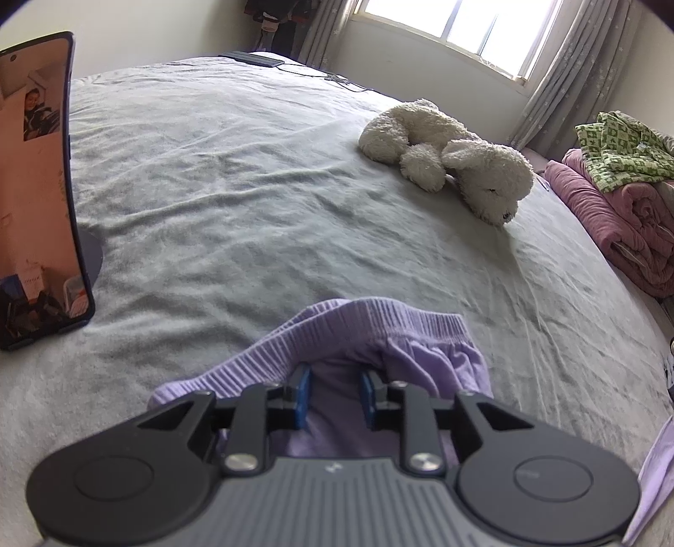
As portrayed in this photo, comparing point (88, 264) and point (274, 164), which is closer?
point (88, 264)

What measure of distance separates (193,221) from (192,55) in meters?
2.01

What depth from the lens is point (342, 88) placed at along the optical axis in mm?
983

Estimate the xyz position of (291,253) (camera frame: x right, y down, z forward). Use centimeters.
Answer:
(-2.9, -2.9, 21.8)

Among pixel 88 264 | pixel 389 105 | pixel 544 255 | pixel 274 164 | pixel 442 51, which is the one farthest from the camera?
pixel 442 51

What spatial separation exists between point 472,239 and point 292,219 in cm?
22.2

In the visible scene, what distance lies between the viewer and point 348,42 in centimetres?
179.6

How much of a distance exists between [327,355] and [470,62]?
251.2 centimetres

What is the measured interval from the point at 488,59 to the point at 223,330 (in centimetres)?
271.8

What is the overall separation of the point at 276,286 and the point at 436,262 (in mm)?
160

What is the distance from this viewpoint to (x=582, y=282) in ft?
1.40

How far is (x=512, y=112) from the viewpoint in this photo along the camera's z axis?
1.76 metres

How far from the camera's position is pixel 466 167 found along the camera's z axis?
0.38 metres

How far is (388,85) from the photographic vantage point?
1.94 m

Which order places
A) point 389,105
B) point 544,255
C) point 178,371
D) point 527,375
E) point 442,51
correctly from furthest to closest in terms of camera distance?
1. point 442,51
2. point 389,105
3. point 544,255
4. point 527,375
5. point 178,371

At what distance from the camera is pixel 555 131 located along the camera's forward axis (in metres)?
1.64

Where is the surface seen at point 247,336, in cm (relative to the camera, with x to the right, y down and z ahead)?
(-4.5, 2.1, 16.1)

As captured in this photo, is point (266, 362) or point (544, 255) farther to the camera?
point (544, 255)

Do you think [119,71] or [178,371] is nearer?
[178,371]

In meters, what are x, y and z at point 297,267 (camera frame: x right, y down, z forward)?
(-0.024, -0.019, 0.211)

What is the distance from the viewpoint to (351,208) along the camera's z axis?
300mm

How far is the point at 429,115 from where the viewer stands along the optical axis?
44.6cm

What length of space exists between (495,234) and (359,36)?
2.29 meters
